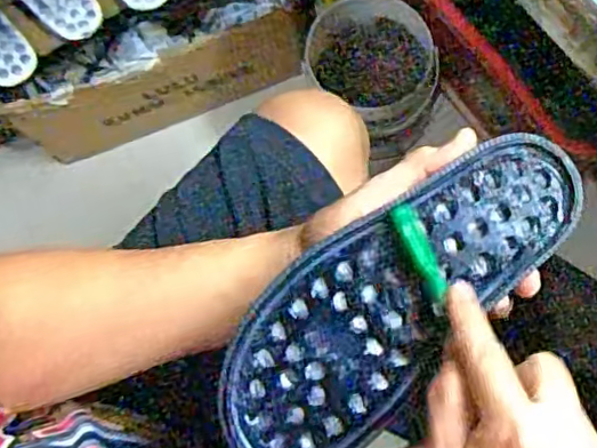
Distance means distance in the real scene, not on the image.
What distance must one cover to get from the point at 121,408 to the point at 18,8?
65.5 cm

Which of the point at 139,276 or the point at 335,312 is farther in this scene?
the point at 139,276

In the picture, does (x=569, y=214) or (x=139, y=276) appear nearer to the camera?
(x=569, y=214)

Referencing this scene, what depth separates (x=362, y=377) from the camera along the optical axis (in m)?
0.40

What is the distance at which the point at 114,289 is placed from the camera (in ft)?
1.48

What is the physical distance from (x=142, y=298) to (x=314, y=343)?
0.12 meters

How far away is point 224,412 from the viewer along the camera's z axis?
0.40 meters

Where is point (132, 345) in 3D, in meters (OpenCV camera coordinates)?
(-0.099, 0.074, 0.453)

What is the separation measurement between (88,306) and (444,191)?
0.743 feet

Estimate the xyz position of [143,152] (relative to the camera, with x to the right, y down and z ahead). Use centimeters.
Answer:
(-24.6, -11.7, 117.7)

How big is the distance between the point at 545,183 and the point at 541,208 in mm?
16

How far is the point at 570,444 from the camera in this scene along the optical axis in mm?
322

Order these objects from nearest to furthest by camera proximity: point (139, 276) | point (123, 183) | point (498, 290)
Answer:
point (498, 290)
point (139, 276)
point (123, 183)

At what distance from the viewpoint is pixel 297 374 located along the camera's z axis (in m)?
0.40

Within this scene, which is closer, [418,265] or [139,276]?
[418,265]

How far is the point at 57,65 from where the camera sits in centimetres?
115.6

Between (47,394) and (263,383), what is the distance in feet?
0.48

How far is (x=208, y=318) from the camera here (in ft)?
1.50

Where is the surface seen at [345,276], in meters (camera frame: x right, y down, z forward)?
(0.028, 0.030, 0.409)

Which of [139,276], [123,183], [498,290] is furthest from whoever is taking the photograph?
[123,183]

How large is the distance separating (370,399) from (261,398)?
0.06m

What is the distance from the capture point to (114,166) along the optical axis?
1184 millimetres

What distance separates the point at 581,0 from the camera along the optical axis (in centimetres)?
45.3
